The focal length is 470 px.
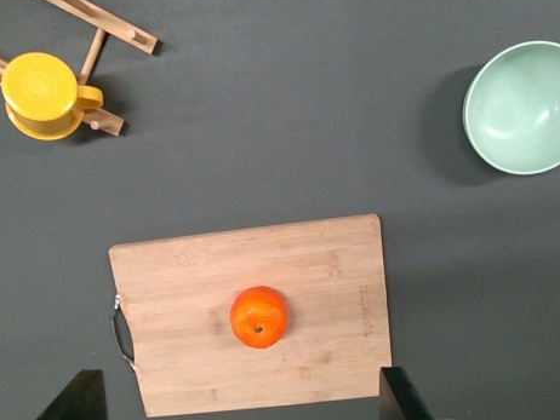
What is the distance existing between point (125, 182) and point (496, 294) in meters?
0.477

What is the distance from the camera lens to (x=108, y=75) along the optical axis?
544mm

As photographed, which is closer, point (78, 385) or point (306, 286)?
point (78, 385)

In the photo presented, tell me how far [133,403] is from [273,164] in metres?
0.375

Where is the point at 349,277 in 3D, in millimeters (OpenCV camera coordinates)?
(84, 83, 570)

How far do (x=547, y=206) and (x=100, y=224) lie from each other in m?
0.542

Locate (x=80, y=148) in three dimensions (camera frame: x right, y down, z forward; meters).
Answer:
(-0.239, -0.074, 0.560)

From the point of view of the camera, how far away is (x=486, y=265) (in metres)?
0.576

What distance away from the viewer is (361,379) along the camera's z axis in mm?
598

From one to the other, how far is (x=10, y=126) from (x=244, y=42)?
29.7cm

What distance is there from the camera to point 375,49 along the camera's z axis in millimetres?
531

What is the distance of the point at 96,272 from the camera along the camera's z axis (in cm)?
59.0

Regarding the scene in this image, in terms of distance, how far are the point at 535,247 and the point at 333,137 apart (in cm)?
28.0

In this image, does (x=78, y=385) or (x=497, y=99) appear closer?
(x=78, y=385)

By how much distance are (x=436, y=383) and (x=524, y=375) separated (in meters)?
0.112

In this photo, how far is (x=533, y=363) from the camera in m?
0.599

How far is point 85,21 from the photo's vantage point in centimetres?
53.1

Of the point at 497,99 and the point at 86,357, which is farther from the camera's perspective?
the point at 86,357

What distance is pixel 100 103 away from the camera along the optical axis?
49.8cm

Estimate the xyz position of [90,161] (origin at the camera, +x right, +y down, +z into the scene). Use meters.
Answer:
(-0.229, -0.058, 0.563)

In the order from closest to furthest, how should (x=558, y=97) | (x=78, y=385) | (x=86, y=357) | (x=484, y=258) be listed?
1. (x=78, y=385)
2. (x=558, y=97)
3. (x=484, y=258)
4. (x=86, y=357)

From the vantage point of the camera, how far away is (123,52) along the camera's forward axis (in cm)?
53.9

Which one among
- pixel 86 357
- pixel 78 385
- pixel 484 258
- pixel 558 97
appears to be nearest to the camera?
pixel 78 385
